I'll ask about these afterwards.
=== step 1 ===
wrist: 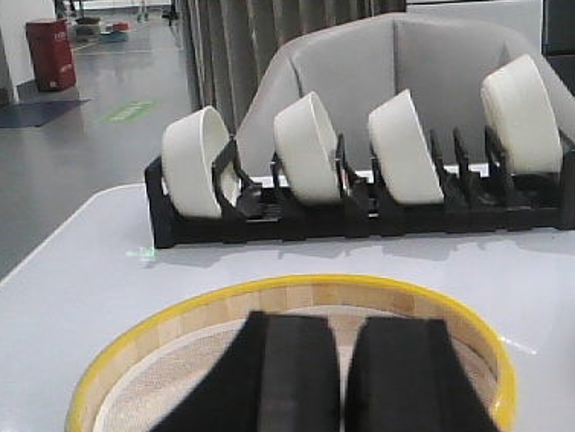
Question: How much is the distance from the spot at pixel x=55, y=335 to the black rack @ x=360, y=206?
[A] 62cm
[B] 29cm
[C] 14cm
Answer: [B]

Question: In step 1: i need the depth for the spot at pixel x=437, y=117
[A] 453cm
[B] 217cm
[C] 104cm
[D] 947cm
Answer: [C]

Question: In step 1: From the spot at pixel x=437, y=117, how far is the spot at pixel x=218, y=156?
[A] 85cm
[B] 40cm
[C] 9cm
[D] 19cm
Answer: [B]

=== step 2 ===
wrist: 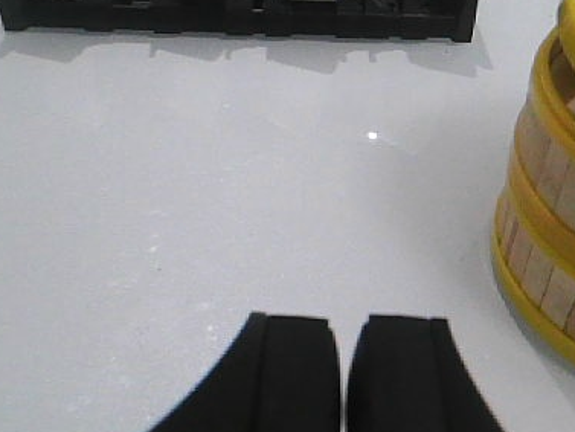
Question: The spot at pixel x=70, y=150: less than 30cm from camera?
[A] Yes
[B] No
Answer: [B]

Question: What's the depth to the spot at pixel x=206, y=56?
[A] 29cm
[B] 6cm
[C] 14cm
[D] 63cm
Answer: [D]

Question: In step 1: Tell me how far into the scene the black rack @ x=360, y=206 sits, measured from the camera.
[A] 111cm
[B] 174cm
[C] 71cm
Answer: [C]

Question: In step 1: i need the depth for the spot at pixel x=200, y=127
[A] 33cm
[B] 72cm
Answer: [B]

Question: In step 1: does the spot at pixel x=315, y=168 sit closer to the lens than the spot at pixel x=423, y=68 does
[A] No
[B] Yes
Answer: [B]

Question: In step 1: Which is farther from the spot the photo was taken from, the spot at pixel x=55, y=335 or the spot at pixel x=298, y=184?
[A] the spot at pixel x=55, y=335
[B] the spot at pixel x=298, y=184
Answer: [B]

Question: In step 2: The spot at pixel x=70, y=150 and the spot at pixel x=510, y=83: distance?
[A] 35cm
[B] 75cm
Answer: [A]

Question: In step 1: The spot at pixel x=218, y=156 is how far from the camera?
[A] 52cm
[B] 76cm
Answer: [B]

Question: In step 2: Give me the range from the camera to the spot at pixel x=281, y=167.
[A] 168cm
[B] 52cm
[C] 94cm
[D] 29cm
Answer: [B]

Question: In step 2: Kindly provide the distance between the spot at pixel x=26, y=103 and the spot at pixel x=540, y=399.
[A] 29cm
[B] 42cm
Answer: [B]

